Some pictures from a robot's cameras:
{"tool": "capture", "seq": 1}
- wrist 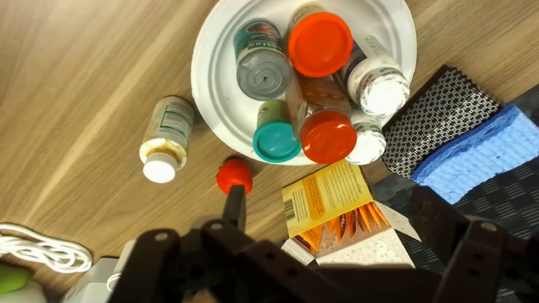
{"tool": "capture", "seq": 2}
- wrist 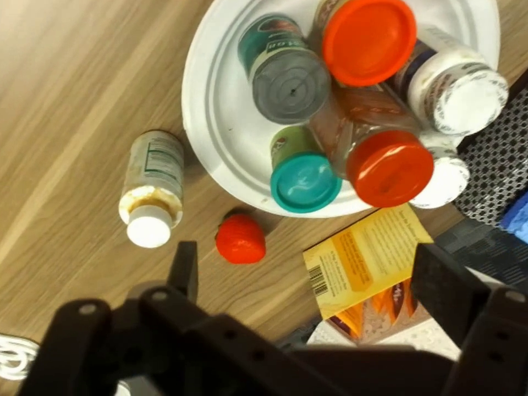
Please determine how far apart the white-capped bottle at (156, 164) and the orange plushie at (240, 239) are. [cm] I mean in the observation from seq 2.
10.6cm
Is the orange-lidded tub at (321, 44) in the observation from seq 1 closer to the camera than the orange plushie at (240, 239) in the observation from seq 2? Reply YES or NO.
YES
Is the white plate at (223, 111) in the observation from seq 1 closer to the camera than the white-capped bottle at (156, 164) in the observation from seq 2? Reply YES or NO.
NO
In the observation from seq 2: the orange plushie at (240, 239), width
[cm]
4.2cm
